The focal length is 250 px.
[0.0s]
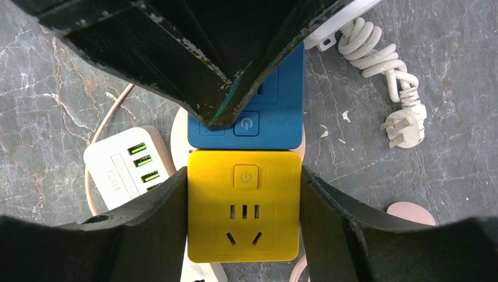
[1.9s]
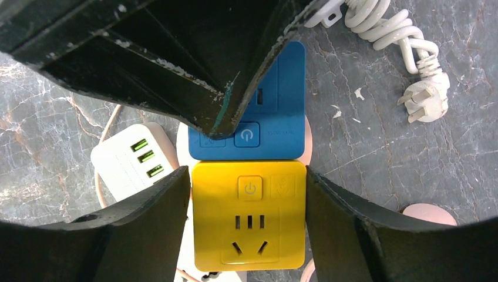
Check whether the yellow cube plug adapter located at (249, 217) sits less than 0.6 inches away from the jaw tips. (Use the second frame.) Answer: Nope.
